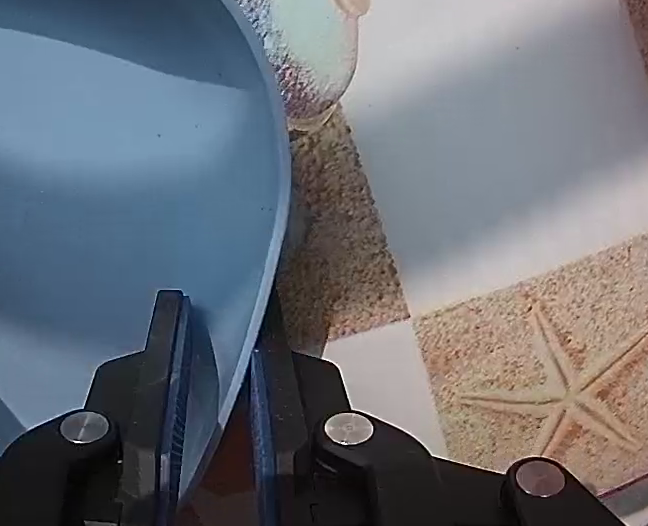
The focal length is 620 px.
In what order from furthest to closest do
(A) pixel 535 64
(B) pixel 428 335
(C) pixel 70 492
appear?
1. (B) pixel 428 335
2. (A) pixel 535 64
3. (C) pixel 70 492

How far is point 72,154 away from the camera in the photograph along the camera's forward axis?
0.374ft

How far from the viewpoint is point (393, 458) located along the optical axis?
7.5cm

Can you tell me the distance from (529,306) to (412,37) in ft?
0.207

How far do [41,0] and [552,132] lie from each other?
0.344 ft

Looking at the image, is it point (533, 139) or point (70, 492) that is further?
point (533, 139)

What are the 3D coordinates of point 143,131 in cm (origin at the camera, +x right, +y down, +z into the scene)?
(-3.5, -2.5, 11.3)

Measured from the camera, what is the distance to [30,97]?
0.356ft

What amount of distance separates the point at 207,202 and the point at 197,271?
0.014 metres

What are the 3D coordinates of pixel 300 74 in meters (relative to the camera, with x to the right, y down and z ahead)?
(-0.004, -0.037, 0.119)

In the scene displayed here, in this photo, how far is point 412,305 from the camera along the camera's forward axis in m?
0.133

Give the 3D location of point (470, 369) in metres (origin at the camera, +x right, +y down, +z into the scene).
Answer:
(0.034, 0.025, 0.138)

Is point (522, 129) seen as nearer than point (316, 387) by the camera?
No

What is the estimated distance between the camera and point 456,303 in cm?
13.2

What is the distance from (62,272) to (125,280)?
15 mm

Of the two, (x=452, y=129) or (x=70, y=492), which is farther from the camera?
(x=452, y=129)

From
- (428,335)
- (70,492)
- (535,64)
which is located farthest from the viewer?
(428,335)

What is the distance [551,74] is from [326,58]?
0.046 m

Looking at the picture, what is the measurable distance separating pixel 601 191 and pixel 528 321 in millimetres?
32

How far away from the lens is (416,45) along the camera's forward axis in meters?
0.115

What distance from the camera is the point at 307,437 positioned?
82mm

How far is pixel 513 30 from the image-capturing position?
113 millimetres

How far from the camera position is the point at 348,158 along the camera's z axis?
0.407 ft
